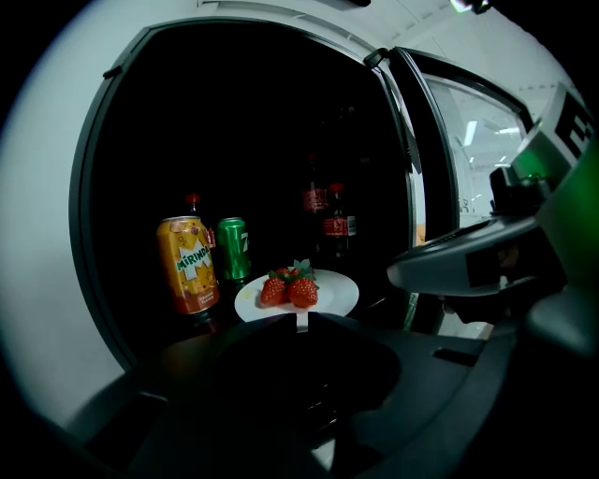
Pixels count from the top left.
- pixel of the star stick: not in the image
